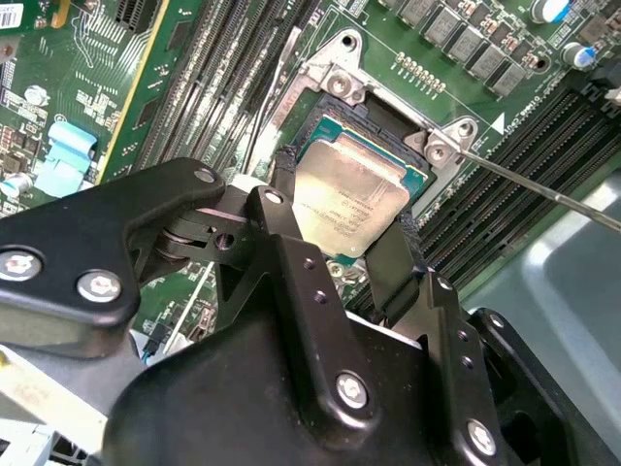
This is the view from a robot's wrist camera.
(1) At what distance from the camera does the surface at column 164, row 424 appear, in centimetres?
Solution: 5.0 centimetres
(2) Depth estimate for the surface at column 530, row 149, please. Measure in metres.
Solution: 0.152 metres
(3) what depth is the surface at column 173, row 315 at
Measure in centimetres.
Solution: 21.3 centimetres
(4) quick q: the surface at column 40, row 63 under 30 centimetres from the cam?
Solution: Yep
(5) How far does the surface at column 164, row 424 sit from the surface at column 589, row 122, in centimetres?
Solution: 17.0 centimetres
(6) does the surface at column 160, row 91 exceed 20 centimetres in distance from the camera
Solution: Nope
